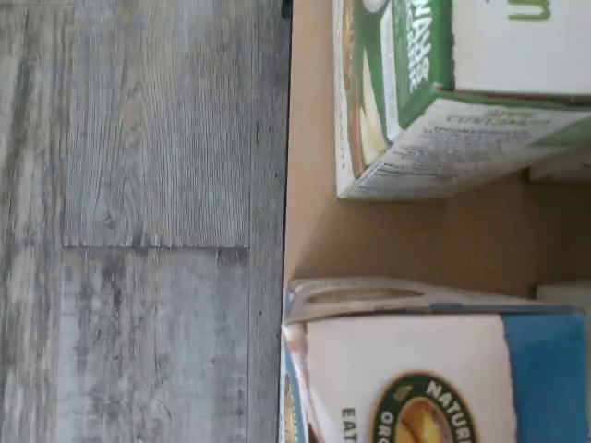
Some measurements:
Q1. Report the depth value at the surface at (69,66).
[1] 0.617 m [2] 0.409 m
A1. [2]

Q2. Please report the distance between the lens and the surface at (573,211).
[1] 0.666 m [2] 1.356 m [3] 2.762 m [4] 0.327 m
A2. [4]

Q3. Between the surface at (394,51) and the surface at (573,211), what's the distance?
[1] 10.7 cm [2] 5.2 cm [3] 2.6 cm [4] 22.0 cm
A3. [4]

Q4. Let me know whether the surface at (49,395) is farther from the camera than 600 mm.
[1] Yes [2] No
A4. [2]

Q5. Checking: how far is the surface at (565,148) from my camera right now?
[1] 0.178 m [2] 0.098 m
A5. [1]

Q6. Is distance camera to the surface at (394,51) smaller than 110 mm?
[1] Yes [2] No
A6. [2]

